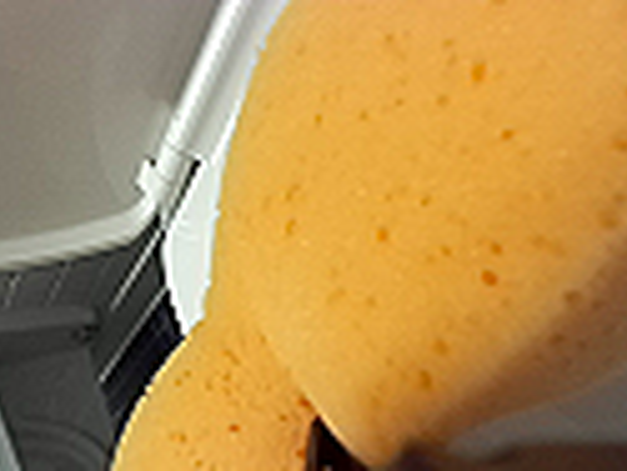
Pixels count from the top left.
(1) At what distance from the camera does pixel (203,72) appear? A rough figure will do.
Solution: About 24 centimeters.
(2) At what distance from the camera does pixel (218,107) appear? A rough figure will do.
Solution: About 25 centimeters.
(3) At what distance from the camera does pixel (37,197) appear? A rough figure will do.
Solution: About 25 centimeters.
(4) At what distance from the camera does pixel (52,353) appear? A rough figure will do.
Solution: About 85 centimeters.
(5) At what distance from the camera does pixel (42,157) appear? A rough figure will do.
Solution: About 24 centimeters.
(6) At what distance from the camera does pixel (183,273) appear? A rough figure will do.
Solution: About 29 centimeters.
